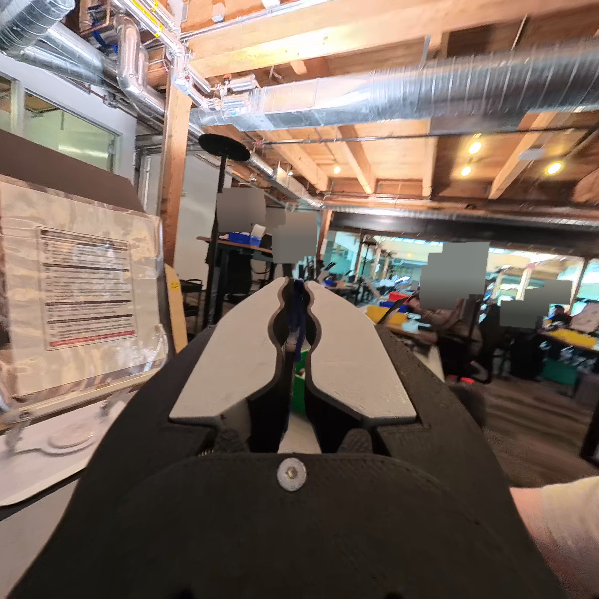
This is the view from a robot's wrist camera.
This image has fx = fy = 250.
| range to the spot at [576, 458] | 6 feet |
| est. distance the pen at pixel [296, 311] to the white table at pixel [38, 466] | 2 feet |
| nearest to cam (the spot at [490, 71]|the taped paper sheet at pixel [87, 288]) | the taped paper sheet at pixel [87, 288] |
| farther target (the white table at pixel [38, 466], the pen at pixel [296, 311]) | the white table |
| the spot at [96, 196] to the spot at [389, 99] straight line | 8 feet |
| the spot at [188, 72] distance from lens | 8 feet |
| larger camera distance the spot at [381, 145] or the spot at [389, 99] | the spot at [381, 145] |
